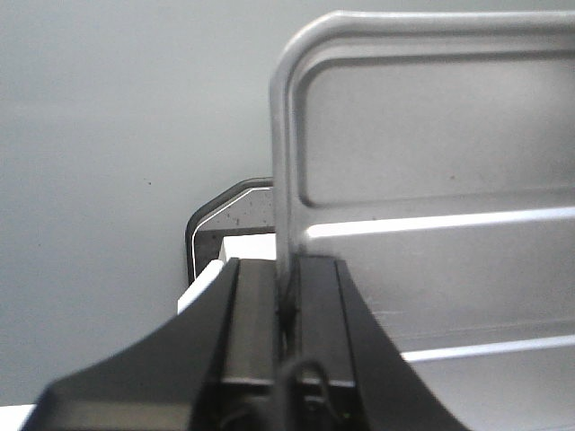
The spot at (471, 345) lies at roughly 15 cm from the camera.
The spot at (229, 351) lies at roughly 8 cm from the camera.
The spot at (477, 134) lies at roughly 13 cm from the camera.
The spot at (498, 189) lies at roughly 14 cm from the camera.
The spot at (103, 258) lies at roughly 88 cm from the camera.
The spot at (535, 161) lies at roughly 14 cm from the camera.
